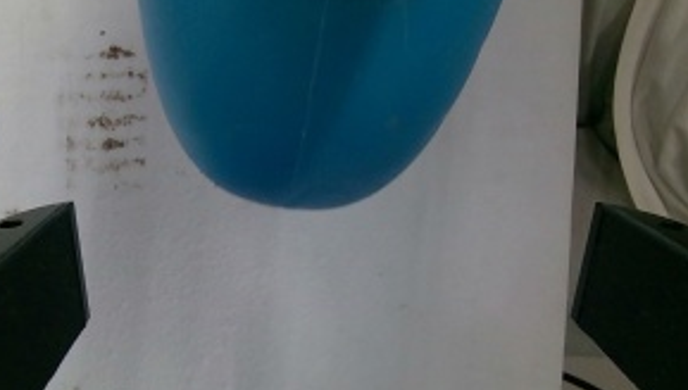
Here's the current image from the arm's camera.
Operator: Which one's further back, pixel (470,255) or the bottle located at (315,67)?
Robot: pixel (470,255)
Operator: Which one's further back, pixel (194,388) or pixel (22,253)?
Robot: pixel (194,388)
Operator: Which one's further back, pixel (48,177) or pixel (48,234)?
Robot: pixel (48,177)
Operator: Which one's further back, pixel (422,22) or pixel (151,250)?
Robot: pixel (151,250)
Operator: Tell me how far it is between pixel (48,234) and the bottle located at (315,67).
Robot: 0.062 meters
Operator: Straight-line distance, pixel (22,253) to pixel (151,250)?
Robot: 0.186 meters
